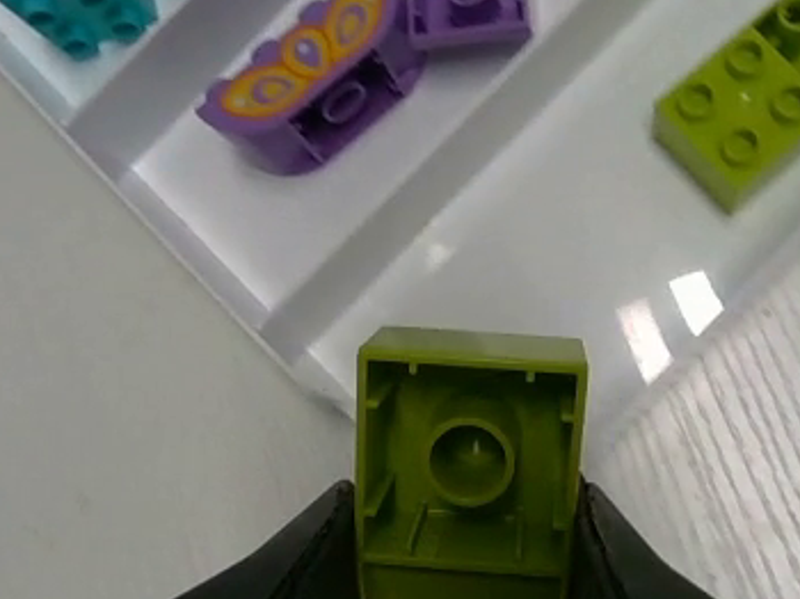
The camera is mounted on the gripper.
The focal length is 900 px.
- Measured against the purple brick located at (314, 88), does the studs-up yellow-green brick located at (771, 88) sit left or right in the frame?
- right
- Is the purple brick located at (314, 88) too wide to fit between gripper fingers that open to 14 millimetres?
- yes
